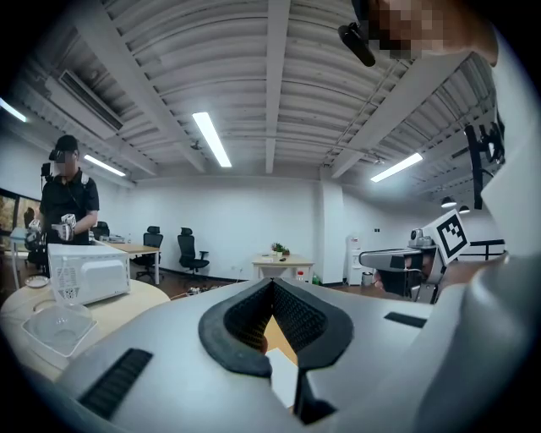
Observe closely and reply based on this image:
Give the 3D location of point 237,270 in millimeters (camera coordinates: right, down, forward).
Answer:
(-799, 1268, 2816)

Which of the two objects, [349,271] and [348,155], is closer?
[348,155]

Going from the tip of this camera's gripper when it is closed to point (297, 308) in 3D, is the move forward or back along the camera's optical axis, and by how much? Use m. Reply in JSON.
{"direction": "back", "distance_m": 0.037}

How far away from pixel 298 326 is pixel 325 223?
3.007 meters

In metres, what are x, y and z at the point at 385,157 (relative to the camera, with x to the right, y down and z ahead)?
(2.683, -1.395, 2.289)

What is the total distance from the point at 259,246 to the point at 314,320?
2.953m

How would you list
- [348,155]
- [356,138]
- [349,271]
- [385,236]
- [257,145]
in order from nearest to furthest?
[356,138], [348,155], [257,145], [349,271], [385,236]

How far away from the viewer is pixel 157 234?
237.1 cm

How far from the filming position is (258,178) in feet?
10.257

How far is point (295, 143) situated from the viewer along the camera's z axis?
2.356 m

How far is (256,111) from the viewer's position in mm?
1647

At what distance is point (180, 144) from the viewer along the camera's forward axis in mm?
1862

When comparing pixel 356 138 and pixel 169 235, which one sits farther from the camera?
pixel 169 235

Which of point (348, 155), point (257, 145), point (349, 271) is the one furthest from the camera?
point (349, 271)

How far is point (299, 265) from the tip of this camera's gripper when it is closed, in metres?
2.029

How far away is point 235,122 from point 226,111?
25.4 cm

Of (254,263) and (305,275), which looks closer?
(254,263)

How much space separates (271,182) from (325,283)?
2.761 m

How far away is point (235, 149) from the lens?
8.539 ft

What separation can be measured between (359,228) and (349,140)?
7.438 ft

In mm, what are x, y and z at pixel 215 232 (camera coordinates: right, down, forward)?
(-1340, 400, 2898)

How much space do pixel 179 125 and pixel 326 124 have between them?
2.568 metres

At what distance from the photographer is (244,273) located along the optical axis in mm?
2815

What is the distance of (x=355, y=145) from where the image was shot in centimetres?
191.2

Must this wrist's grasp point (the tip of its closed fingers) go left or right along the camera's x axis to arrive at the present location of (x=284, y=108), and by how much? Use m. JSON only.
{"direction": "right", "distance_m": 0.178}

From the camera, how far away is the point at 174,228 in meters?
2.833

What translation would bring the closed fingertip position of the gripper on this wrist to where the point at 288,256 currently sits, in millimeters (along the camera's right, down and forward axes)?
(342, 797, 2494)
